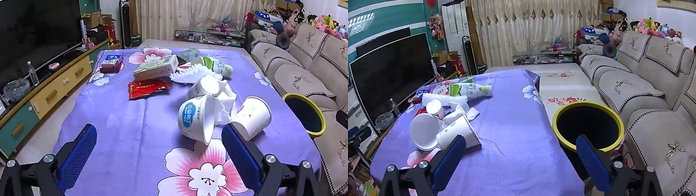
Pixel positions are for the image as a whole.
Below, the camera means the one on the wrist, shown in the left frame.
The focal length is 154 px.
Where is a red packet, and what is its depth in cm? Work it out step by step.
Location: (148, 88)
Edge pixels: (128, 91), (170, 86)
Apparent span = √((170 − 128)² + (91 − 86)²) = 42 px
Physical span ≈ 11.1 cm
Depth = focal length × physical span / apparent span = 154 × 11.1 / 42 = 40.7 cm
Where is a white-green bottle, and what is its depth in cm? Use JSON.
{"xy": [215, 65], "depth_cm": 40.1}
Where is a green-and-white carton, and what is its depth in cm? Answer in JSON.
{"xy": [155, 66], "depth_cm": 41.2}
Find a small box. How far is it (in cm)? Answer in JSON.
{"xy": [112, 63], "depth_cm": 50.0}
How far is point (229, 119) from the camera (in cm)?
29.3
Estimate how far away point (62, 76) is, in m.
1.384
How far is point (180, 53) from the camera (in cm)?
52.9
